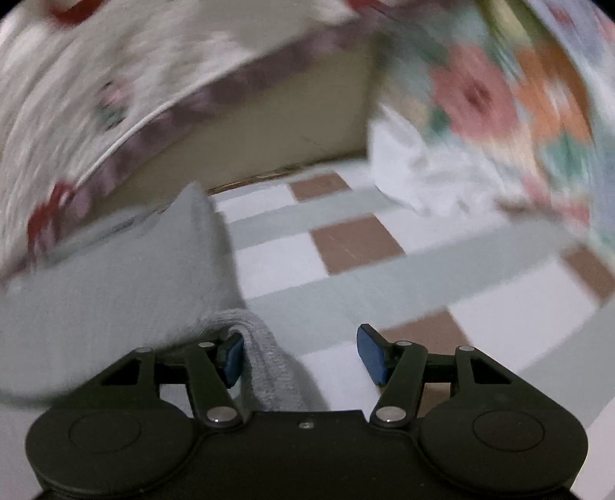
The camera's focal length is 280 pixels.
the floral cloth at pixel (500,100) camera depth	30 cm.
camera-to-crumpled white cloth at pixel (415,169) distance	32 cm.
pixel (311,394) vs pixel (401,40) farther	Pixel (401,40).
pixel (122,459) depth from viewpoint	4 cm.
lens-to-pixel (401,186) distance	30 cm.
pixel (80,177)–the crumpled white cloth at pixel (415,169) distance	50 cm.
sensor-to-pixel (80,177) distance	34 cm.
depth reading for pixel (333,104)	36 cm.
